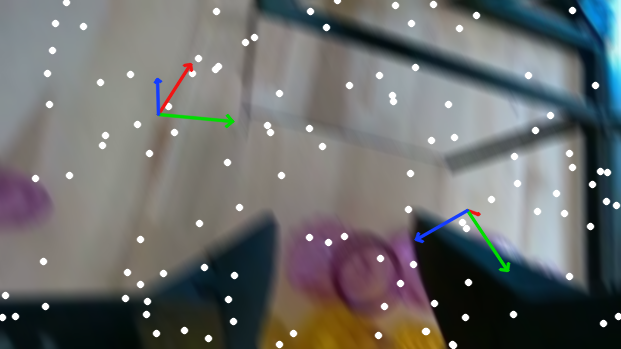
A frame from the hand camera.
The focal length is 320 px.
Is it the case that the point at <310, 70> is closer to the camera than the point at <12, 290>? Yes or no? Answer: no
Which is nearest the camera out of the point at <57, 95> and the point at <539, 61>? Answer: point at <57, 95>
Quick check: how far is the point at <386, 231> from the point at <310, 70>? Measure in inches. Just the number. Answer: 7.4
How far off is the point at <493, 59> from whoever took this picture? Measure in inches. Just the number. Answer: 16.1
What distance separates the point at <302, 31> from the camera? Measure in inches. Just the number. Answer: 13.7
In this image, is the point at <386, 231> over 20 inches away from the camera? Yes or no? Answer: no
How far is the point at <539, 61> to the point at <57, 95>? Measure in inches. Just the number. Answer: 22.2
